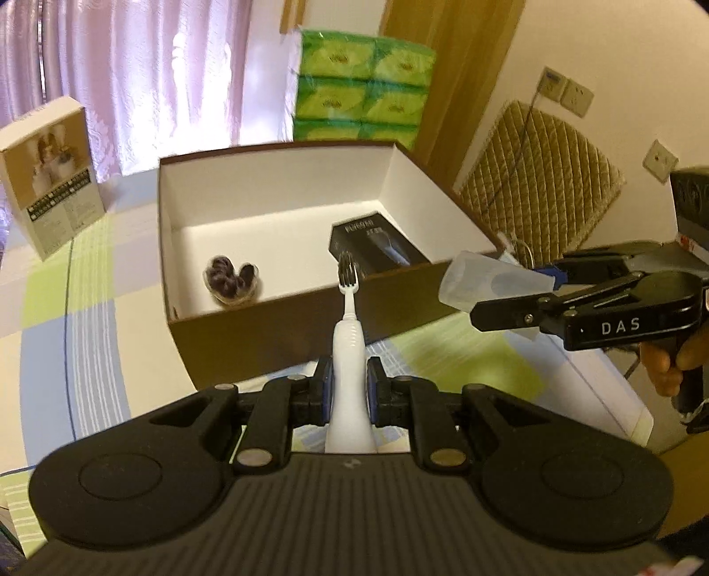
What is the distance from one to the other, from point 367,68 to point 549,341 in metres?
0.547

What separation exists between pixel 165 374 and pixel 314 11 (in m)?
0.925

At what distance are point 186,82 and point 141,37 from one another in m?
0.295

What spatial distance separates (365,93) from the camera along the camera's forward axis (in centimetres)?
53.8

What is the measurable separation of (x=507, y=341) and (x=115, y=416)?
1.559 feet

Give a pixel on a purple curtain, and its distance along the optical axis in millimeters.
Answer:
[133,75], 872 millimeters

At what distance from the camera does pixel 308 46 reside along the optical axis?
1.443 ft

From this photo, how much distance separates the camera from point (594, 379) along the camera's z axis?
38.8 cm

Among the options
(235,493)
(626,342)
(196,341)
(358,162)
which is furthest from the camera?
(358,162)

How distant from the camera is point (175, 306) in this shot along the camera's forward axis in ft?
0.821

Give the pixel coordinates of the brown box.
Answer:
(310,328)

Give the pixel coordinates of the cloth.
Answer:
[67,310]

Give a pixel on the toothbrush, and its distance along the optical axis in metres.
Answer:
(348, 337), 0.150 metres

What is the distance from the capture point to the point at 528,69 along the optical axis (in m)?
0.734

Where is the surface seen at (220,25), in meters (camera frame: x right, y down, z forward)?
(-0.500, -0.984, 0.900)

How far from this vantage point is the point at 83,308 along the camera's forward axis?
0.299 meters

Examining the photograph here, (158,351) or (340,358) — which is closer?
(340,358)

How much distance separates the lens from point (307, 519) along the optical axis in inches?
1.73

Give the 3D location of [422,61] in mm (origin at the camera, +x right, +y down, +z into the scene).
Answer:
(135, -423, 517)

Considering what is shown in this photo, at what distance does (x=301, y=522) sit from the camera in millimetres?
43

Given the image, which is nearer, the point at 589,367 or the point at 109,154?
the point at 589,367
